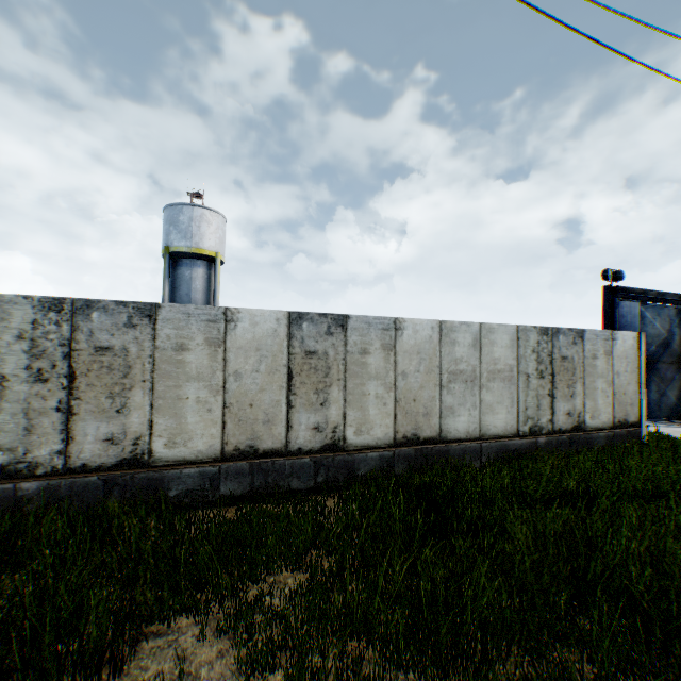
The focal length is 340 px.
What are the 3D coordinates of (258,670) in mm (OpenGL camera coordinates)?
(-748, -2998, -3090)

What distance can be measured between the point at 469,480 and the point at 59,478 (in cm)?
726

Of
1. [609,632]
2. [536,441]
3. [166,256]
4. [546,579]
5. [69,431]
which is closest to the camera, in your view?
[609,632]

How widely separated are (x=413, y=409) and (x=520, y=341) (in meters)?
3.67

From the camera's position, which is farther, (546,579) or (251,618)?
(546,579)

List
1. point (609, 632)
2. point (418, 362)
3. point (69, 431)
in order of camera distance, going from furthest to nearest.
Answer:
point (418, 362)
point (69, 431)
point (609, 632)

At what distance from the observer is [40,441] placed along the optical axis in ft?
18.2

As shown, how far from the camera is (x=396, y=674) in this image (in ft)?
9.38

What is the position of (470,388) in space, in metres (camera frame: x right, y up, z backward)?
(3.24, -1.20, -8.47)

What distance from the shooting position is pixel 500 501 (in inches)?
239

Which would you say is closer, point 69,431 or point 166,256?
point 69,431

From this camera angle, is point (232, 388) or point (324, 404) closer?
point (232, 388)

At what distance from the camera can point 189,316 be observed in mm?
6363

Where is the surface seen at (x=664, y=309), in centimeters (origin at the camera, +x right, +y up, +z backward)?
(1586, 154, -1667)

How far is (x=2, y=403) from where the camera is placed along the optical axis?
5406mm

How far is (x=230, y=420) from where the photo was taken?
21.5ft

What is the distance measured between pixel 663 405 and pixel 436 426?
1563 centimetres

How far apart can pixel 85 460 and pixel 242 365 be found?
297cm

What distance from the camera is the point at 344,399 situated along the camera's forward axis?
7340 millimetres

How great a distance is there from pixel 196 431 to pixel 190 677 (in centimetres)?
378

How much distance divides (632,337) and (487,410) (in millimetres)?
5988

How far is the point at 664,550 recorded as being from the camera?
4578 millimetres

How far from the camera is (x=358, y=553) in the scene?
4.45m
